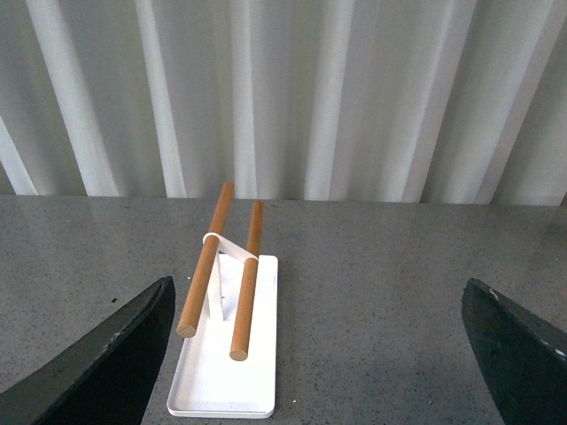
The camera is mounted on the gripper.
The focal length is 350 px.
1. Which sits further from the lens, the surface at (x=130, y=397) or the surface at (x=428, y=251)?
the surface at (x=428, y=251)
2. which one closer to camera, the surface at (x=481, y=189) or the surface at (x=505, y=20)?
the surface at (x=505, y=20)
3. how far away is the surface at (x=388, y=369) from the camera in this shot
39.9 cm
